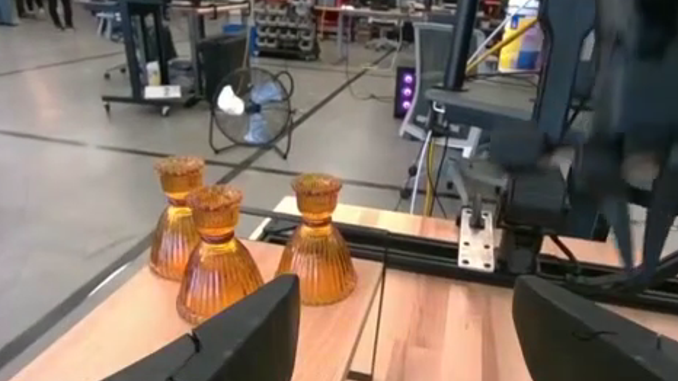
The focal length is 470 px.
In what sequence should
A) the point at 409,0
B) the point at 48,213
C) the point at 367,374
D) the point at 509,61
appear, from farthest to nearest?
the point at 409,0 → the point at 48,213 → the point at 509,61 → the point at 367,374

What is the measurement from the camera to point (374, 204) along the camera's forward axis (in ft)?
8.962

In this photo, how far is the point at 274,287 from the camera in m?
0.098

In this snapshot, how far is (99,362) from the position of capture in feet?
1.011

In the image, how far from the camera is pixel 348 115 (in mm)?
4314

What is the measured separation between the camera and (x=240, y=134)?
3.480m

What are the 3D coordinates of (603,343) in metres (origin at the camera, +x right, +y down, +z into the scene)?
(0.041, 0.024, 0.070)

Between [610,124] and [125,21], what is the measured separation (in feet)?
14.247

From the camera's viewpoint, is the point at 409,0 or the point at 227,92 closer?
the point at 227,92

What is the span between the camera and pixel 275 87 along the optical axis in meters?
3.440

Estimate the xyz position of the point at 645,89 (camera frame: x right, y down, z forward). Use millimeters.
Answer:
(174, -57, 258)

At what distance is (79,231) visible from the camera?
2.390 metres

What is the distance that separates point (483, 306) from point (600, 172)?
14.31 inches

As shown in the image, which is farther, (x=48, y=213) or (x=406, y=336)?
(x=48, y=213)

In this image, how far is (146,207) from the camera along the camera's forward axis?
2652 millimetres

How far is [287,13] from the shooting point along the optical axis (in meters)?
5.390

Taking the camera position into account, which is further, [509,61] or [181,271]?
[509,61]

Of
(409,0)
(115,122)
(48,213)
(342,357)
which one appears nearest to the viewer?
(342,357)

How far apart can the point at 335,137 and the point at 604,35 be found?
11.515 ft

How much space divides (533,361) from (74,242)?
2575mm

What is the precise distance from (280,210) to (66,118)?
3.815 meters

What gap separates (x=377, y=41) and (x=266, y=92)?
2.822 m

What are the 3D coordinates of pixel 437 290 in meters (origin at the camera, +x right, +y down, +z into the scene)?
(0.135, 0.137, 0.635)
